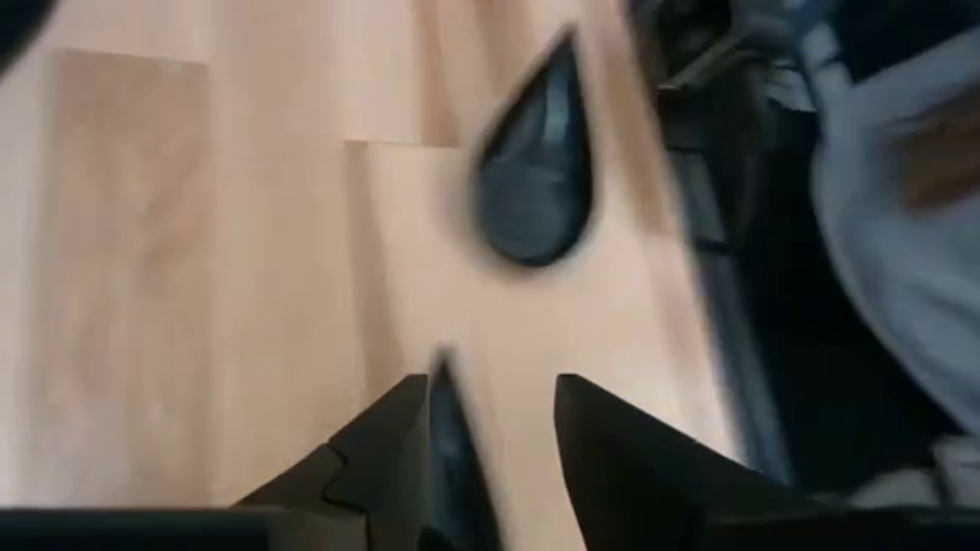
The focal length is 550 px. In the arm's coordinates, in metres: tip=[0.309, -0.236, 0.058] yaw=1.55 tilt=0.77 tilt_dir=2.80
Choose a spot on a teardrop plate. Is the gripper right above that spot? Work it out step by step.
Teardrop plate: pixel (531, 160)
Spot straight below the gripper: (415, 445)
Offset right in the picture ~ 0.037 m
Offset up in the picture ~ 0.103 m
Picture right, in the arm's axes = (cos(yaw), sin(yaw)) = (cos(1.55), sin(1.55)) = (0.021, 1.000)
Picture up, in the arm's axes = (-sin(yaw), cos(yaw)) = (-1.000, 0.021)
Move = offset right * picture right + offset up * picture up = 0.037 * (0.021, 1.000) + 0.103 * (-1.000, 0.021) = (-0.102, 0.039) m
Goal = tip + move = (0.309, -0.236) + (-0.102, 0.039) = (0.207, -0.197) m
Distance to move = sqrt((-0.102)**2 + 0.039**2) = 0.109 m
Lined up (within 0.02 m)? 0.109 >= 0.02, so no
